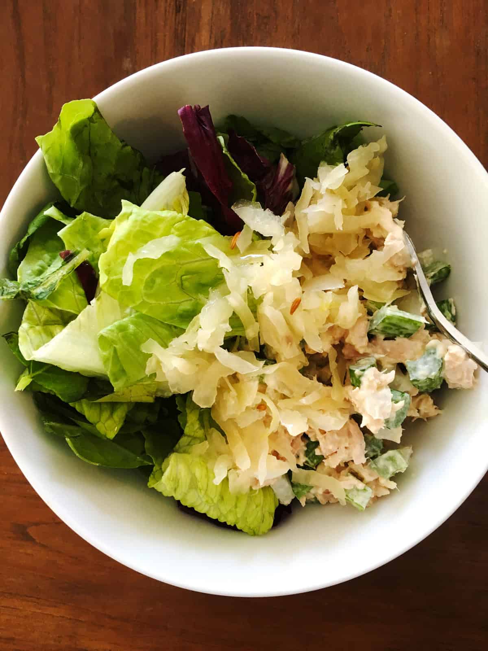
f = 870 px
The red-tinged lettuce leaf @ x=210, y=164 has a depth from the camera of 12.9 inches.
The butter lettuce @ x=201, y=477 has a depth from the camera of 12.7 inches.
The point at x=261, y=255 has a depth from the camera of 12.7 inches.
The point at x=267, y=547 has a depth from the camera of 13.0 inches.
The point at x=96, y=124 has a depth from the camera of 12.6 inches.
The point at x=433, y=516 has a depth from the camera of 12.3 inches.
